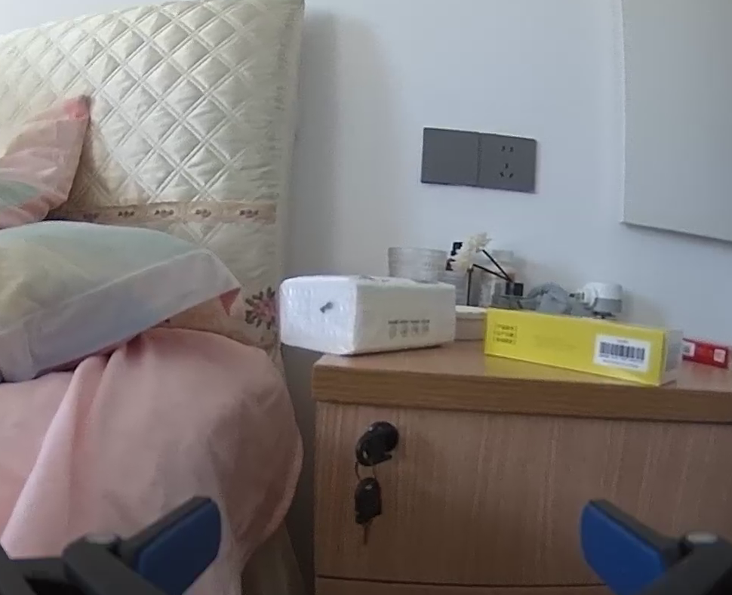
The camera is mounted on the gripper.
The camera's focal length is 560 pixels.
Prompt: What's the distance from my viewpoint to pixel column 394, row 402?
Response: 37.3 cm

Prompt: What's the distance from my viewpoint to pixel column 370, row 294?
Response: 42.0 cm

Prompt: What's the distance from my viewpoint to pixel column 604, row 403?
Response: 36.0 cm

Prompt: What's the distance from my viewpoint to pixel column 393, row 213?
Response: 81.9 cm

Prompt: What's the distance from my viewpoint to pixel column 431, row 171?
Response: 81.2 cm

Prompt: What's the distance from my viewpoint to pixel column 730, row 291?
Response: 79.6 cm

Prompt: How far back from the lens is pixel column 432, row 95?
Response: 80.8 cm

